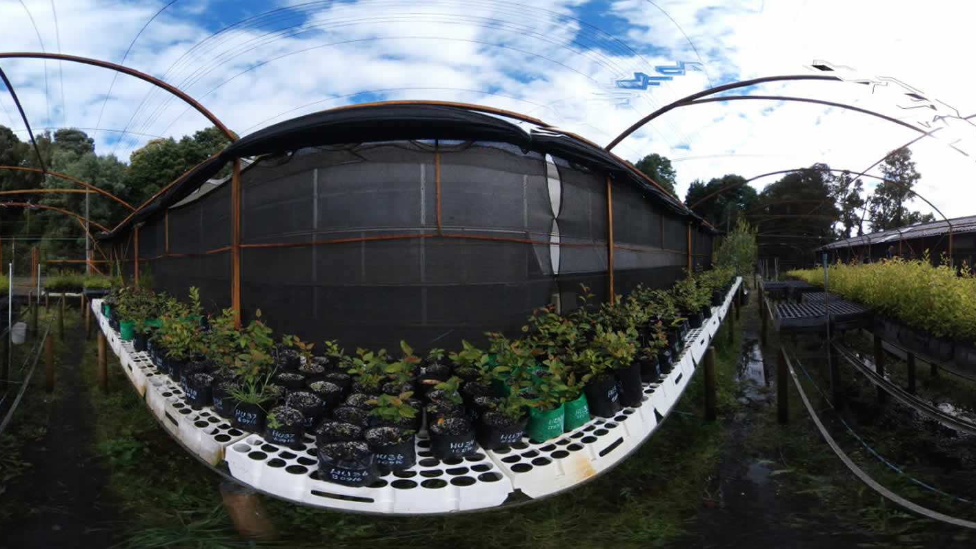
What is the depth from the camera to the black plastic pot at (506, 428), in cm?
279.3
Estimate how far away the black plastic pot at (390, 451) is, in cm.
255.3
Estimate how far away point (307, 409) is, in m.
3.100
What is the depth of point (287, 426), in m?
2.842
